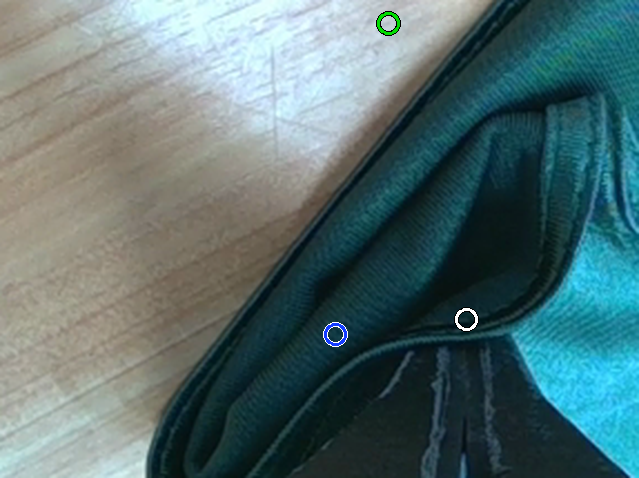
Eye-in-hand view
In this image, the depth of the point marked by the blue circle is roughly 14.0 cm.
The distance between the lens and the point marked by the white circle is 14.1 cm.
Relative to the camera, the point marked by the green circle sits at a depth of 12.5 cm.
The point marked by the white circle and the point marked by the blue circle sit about 1.9 cm from each other.
